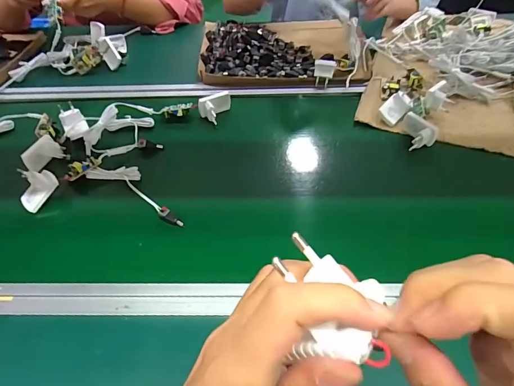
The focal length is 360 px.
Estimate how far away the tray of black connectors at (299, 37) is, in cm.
77.9
